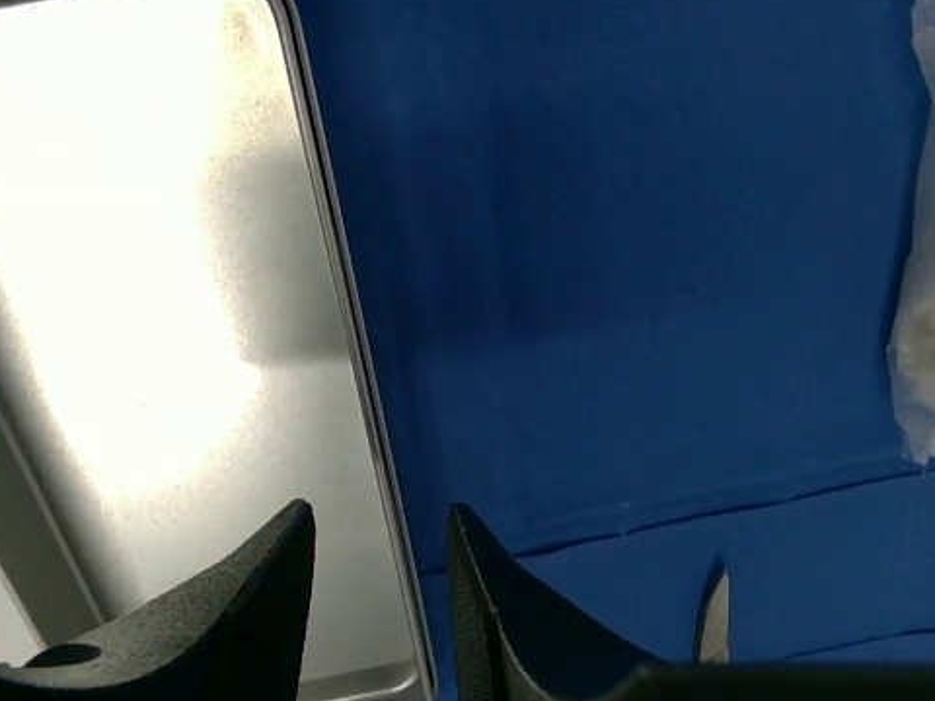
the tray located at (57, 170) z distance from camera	6.2 in
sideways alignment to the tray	left by 2.7 in
